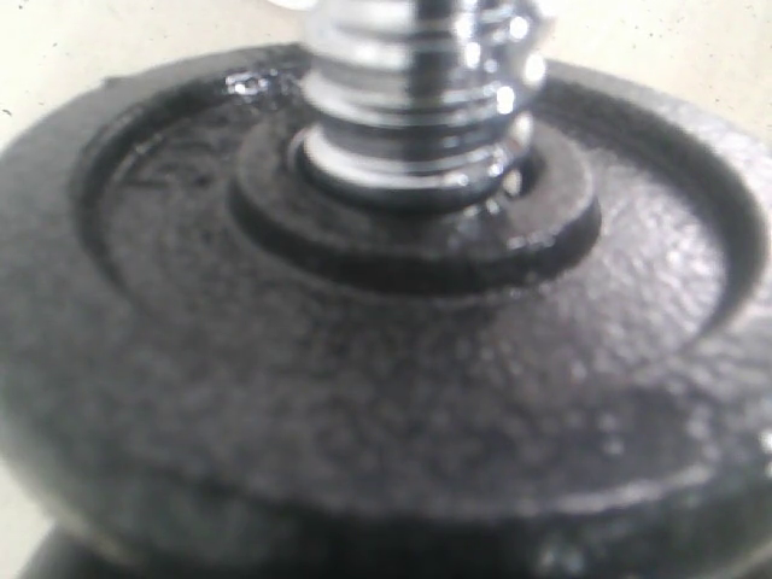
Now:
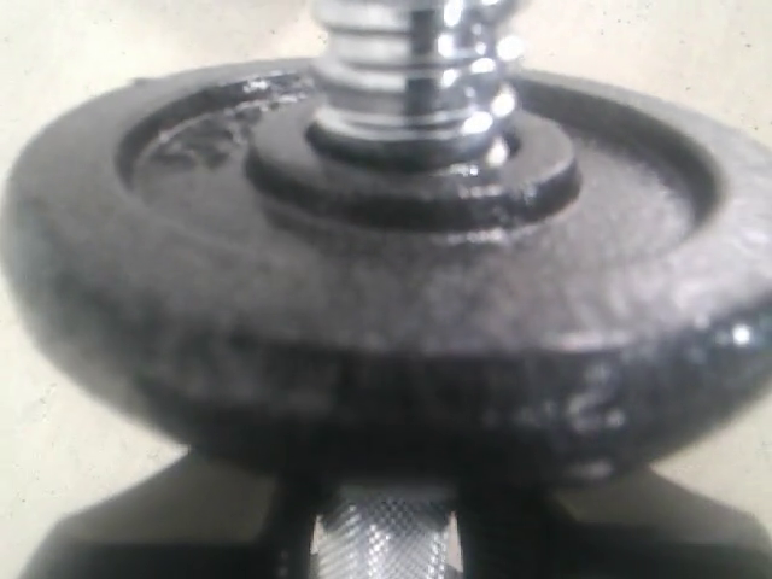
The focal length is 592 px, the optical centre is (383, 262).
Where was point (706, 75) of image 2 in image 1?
[735, 87]
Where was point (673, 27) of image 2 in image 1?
[703, 40]
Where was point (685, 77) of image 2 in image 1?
[715, 89]
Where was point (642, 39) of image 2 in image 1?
[673, 52]
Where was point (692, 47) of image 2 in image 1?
[722, 60]
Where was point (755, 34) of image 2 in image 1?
out of view
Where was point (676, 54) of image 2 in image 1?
[706, 67]
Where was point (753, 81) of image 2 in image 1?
out of view
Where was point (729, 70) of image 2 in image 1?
[757, 83]
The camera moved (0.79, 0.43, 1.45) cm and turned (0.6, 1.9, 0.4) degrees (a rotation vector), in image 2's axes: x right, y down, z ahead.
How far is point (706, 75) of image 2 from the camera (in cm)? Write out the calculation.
In image 1: (735, 87)
Lens distortion: small
Without the rotation = (735, 87) rotated by (-0.6, -1.9, -0.4) degrees = (707, 95)
Disparity in y = 95 − 75 = 20 px
Pixels from centre = 95 − 262 = -167 px
Depth = (focal length × move down − pixels from centre × move ahead) / disparity = (592 × 0.43 − (-167) × 1.45) / 20 = (254.56 − (-242.15)) / 20 = 496.71 / 20 = 24.8 cm
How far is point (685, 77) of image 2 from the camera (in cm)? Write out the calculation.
In image 1: (715, 89)
Lens distortion: small
Without the rotation = (715, 89) rotated by (-0.6, -1.9, -0.4) degrees = (688, 97)
Disparity in y = 97 − 77 = 20 px
Pixels from centre = 97 − 262 = -165 px
Depth = (focal length × move down − pixels from centre × move ahead) / disparity = (592 × 0.43 − (-165) × 1.45) / 20 = (254.56 − (-239.25)) / 20 = 493.81 / 20 = 24.7 cm
